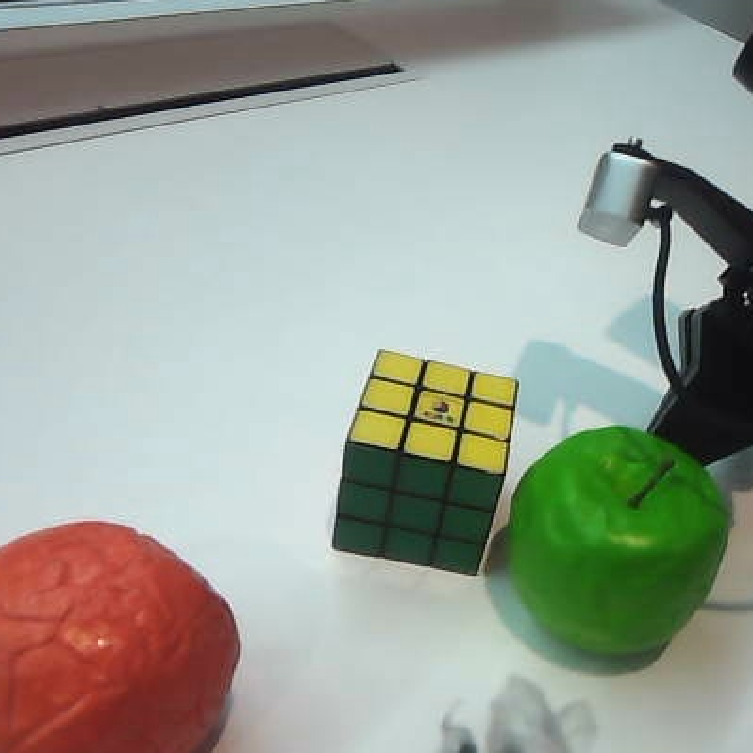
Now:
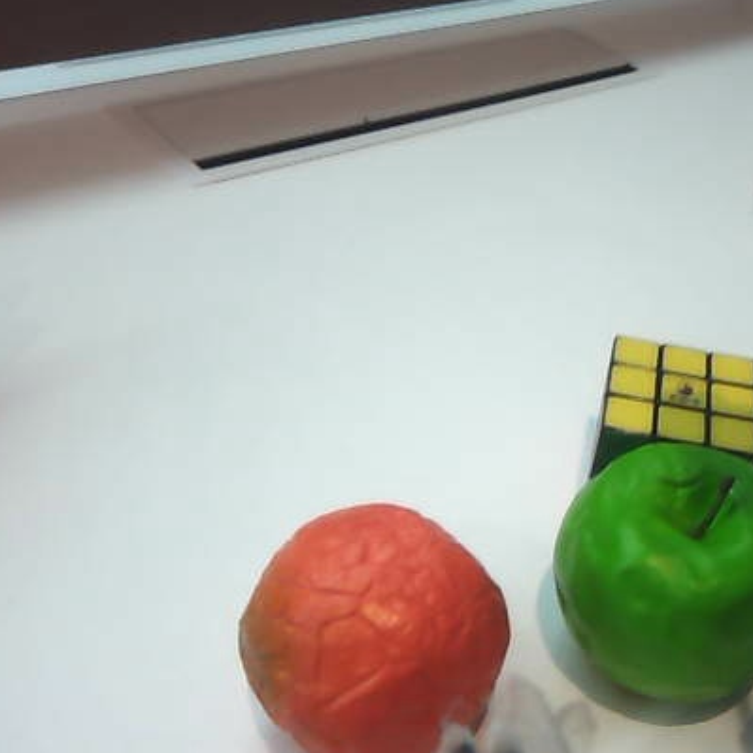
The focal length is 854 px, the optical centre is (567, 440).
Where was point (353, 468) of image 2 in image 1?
[75, 484]
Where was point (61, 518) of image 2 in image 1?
out of view
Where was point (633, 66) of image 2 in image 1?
[398, 67]
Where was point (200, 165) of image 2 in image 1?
out of view
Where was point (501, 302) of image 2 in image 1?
[250, 305]
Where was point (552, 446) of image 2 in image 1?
[302, 452]
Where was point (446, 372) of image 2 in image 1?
[186, 378]
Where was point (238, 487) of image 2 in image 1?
out of view
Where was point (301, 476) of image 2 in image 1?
[11, 495]
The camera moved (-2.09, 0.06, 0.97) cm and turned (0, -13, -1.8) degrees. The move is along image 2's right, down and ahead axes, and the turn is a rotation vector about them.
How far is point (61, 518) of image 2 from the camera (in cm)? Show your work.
In image 1: out of view, so can't triangulate
Depth ≈ 31.0 cm
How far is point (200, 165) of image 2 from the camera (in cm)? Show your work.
In image 1: out of view, so can't triangulate
Depth ≈ 50.2 cm
